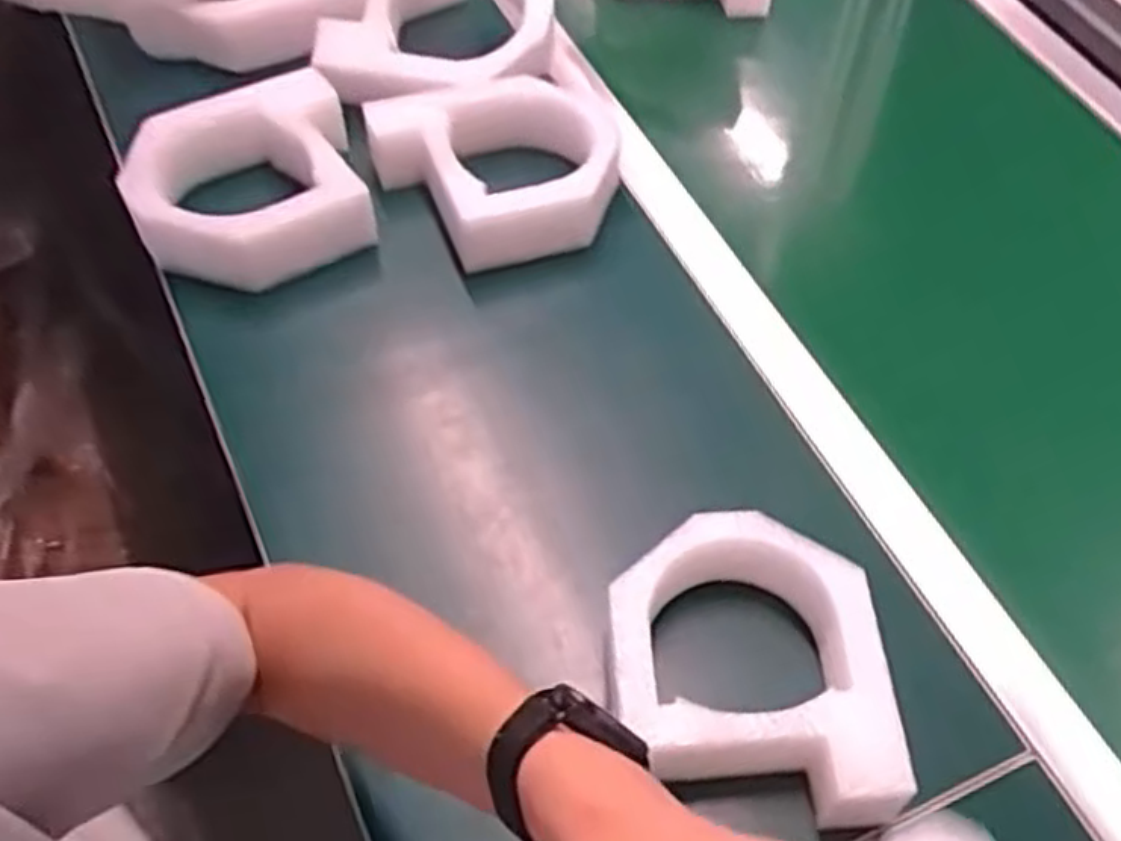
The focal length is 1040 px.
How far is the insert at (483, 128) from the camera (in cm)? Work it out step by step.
Edges: (372, 165), (618, 165)
Physical size: about 18.3 cm
Size in pixels = 618 - 372 = 246 px
Distance from the camera = focal length * physical size / size in pixels = 1040 * 18.3 / 246 = 77.4 cm
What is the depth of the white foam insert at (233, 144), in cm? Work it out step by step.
Edges: (126, 208), (347, 135)
Physical size: about 16.6 cm
Size in pixels = sqrt((347 - 126)^2 + (208 - 135)^2) = 233 px
Distance from the camera = focal length * physical size / size in pixels = 1040 * 16.6 / 233 = 74.1 cm
